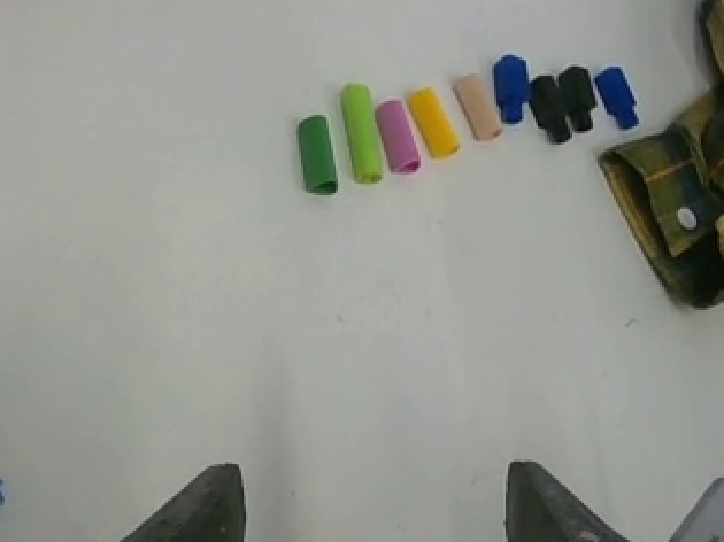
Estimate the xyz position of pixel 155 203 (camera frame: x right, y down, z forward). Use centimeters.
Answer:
(-7.2, -2.3, 32.1)

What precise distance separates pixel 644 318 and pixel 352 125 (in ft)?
0.582

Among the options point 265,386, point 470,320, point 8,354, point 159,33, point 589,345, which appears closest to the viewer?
point 8,354

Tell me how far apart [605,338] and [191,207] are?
205 millimetres

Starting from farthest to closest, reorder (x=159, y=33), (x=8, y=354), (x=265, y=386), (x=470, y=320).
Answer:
(x=470, y=320) > (x=159, y=33) > (x=265, y=386) > (x=8, y=354)

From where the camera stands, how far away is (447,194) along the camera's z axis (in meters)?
0.401

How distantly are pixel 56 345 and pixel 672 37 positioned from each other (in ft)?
1.418

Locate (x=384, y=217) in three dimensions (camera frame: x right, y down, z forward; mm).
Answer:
(10, -22, 376)

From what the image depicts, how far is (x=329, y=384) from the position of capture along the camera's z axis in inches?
12.95

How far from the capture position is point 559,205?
1.442ft

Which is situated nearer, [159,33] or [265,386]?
[265,386]

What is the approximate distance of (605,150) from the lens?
46.9 centimetres

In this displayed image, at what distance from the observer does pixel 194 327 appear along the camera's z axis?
309 mm

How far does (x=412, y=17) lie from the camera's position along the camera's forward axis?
1.426 ft

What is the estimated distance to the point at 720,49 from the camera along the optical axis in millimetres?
548

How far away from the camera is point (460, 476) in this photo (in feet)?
1.127

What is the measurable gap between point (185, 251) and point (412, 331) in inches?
3.81

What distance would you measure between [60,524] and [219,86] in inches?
7.02

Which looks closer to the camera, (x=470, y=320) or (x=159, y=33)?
(x=159, y=33)

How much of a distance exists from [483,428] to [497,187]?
4.73 inches

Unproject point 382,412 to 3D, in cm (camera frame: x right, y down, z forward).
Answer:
(0.8, 5.4, 33.6)

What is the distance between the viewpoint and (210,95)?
353mm
